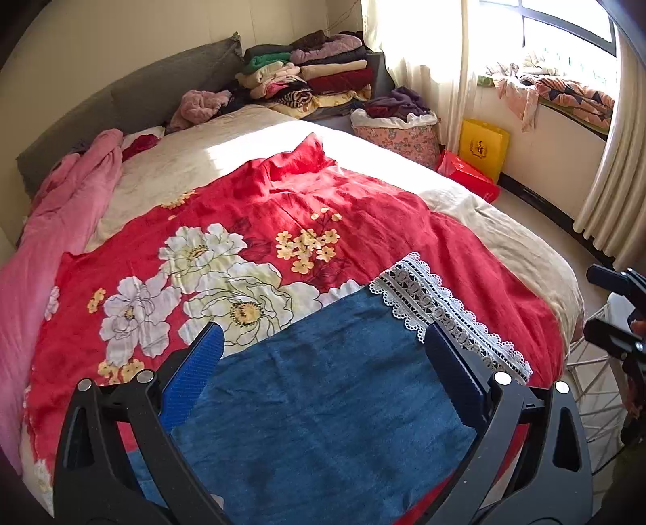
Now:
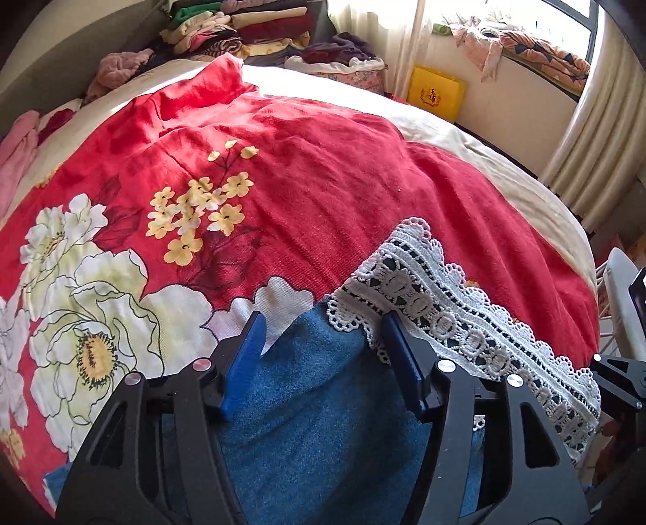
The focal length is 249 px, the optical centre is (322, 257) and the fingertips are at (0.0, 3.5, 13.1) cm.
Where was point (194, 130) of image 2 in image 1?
[300, 196]
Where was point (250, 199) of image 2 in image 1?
[338, 245]
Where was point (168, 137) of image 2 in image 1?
[280, 196]
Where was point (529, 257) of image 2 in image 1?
[487, 280]
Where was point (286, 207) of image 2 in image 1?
[356, 250]
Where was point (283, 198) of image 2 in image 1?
[355, 246]
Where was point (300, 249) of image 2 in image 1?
[362, 269]
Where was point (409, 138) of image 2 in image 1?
[433, 208]
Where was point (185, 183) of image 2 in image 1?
[298, 230]
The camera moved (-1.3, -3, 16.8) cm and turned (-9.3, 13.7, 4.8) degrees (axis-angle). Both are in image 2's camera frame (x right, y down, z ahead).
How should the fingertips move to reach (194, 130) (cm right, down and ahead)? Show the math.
Match in image 1: (300, 196)
Lens distortion: too large to triangulate
Depth by eye ≈ 21.4 cm
Right of the camera ≈ -13.6 cm
Down from the camera ≈ -13.5 cm
From the fingertips = (right, down, depth) − fingertips = (-13.6, -13.5, 21.4) − (0.0, 3.5, 13.1) = (-13.6, -17.0, 8.3) cm
Between the fingers? no
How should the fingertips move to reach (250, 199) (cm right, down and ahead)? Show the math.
Match in image 1: (338, 245)
Lens distortion: too large to triangulate
Depth by eye ≈ 17.0 cm
Right of the camera ≈ -5.2 cm
Down from the camera ≈ -4.2 cm
From the fingertips = (right, down, depth) − fingertips = (-5.2, -4.2, 17.0) − (0.0, 3.5, 13.1) = (-5.2, -7.7, 3.9) cm
Between the fingers? no
